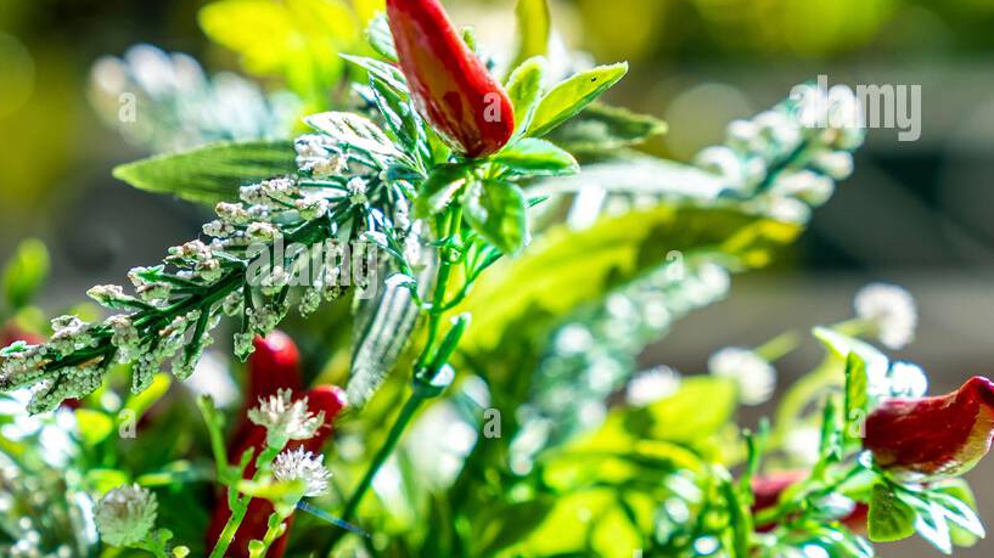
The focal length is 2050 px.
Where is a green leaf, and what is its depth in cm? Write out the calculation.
Pixel: (611, 263)
Opposite edges: (465, 304), (795, 225)
Size in pixels = √((795 - 465)² + (304 - 225)²) = 339 px
Real size ≈ 6.9 cm
Depth = focal length × real size / size in pixels = 2050 × 6.9 / 339 = 41.7 cm
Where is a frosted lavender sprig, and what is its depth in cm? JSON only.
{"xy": [234, 268], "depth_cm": 31.4}
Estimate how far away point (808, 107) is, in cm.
40.4
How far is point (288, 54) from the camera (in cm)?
41.6
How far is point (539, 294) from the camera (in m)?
0.417
